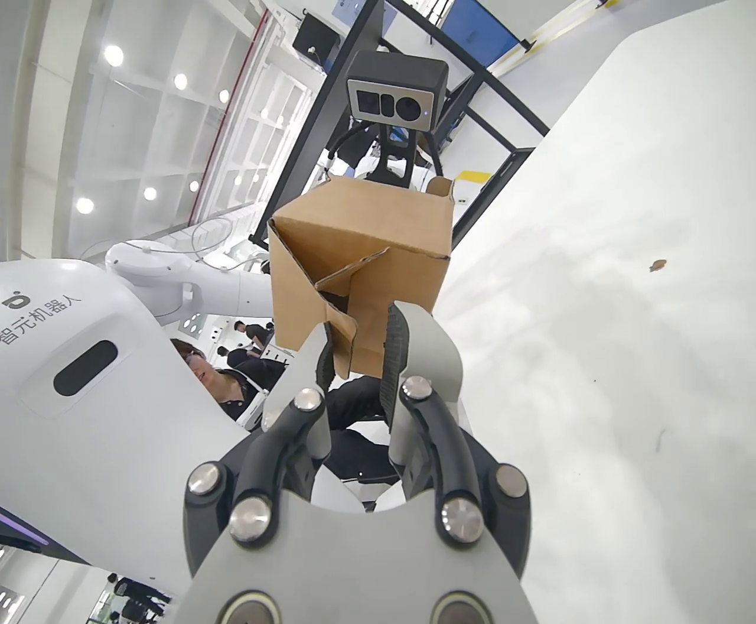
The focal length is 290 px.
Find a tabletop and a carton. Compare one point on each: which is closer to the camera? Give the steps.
Tabletop: pixel (590, 325), depth ≈ 27.6 cm
Carton: pixel (366, 236), depth ≈ 14.0 cm
Comparison: 14.0 < 27.6
Answer: carton
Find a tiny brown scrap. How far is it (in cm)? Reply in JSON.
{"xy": [657, 266], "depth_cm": 24.2}
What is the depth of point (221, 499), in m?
0.066
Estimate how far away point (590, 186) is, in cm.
36.4
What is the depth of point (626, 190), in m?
0.310
